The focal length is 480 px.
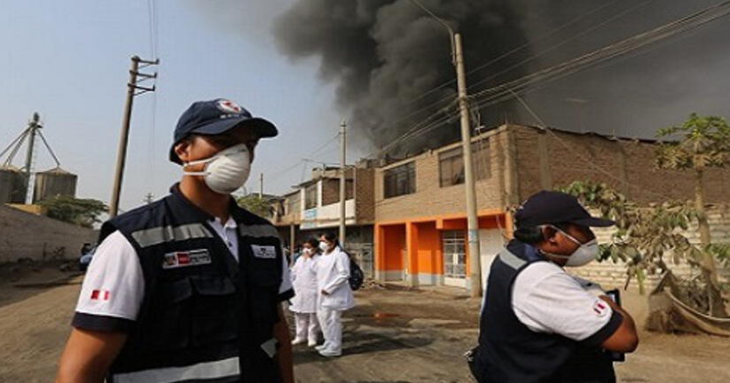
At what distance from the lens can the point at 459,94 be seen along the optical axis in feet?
46.4

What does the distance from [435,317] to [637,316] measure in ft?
14.1

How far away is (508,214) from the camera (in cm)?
1620

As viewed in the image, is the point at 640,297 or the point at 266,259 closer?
the point at 266,259

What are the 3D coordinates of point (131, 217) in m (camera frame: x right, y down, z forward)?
(-0.67, 0.07, 1.35)

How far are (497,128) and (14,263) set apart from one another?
20977 millimetres

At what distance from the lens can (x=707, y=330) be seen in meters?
8.33

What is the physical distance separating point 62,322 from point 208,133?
31.8 feet

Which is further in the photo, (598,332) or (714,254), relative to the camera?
(714,254)

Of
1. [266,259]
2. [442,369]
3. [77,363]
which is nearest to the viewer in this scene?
[77,363]

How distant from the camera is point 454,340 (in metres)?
8.39

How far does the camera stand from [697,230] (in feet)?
32.4

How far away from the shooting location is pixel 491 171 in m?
17.3

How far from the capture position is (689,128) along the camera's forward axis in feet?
31.0

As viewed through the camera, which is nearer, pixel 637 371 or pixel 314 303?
pixel 637 371

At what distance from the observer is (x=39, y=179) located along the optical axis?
150 ft

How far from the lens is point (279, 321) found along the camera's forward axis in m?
1.82

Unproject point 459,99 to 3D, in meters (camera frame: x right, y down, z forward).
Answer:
(2.74, -2.73, 14.05)

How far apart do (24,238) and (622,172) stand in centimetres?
2614

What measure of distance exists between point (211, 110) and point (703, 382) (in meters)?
6.60

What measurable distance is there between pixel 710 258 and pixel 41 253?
28.7 m

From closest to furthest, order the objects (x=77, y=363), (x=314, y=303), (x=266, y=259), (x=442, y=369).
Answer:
(x=77, y=363)
(x=266, y=259)
(x=442, y=369)
(x=314, y=303)

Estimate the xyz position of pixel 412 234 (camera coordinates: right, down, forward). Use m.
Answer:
(2.17, 1.94, 22.26)
